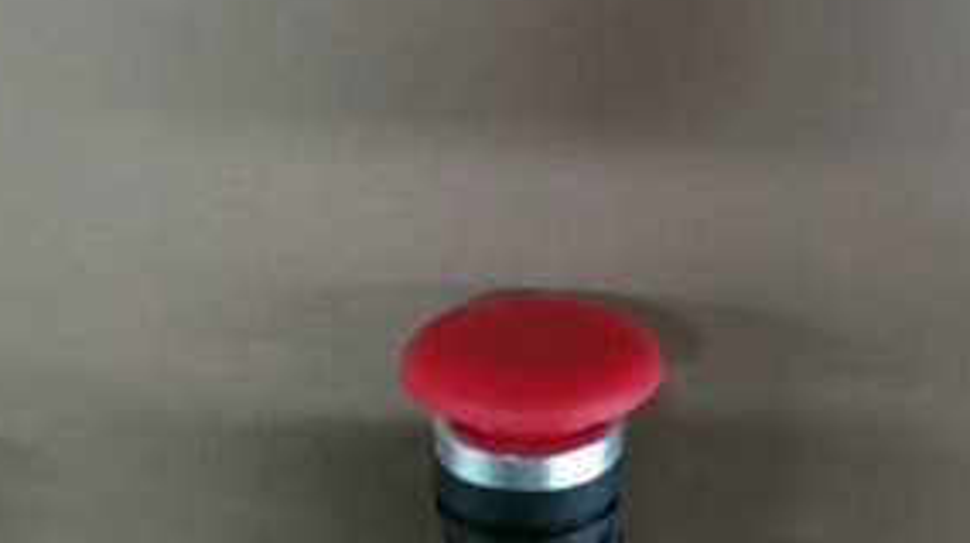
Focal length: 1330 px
**How broad is the red button? Measure in centimetres. Reply in plain English.**
3.8 cm

**How far from the camera would you say the red button is? Measure in centimetres. Reply in plain English.**
19.3 cm.

